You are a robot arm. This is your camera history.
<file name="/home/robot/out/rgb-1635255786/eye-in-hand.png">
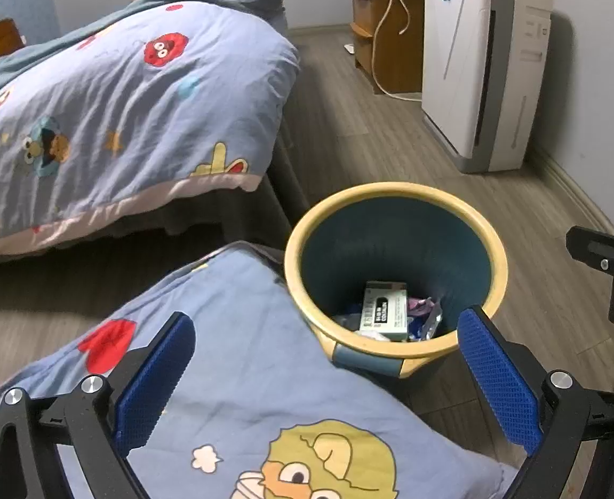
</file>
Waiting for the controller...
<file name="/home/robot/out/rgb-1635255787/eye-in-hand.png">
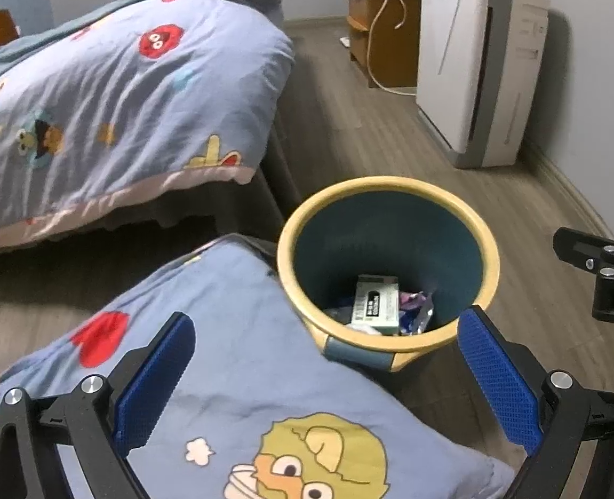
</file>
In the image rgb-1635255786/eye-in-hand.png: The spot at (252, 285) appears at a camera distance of 15.5 in.
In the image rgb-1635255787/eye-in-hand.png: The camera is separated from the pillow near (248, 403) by 11.6 in.
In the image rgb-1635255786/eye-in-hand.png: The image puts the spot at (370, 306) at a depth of 20.4 in.
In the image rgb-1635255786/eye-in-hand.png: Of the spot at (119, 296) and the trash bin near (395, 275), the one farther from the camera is the spot at (119, 296).
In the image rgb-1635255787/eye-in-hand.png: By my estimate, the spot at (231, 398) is 11.8 in from the camera.
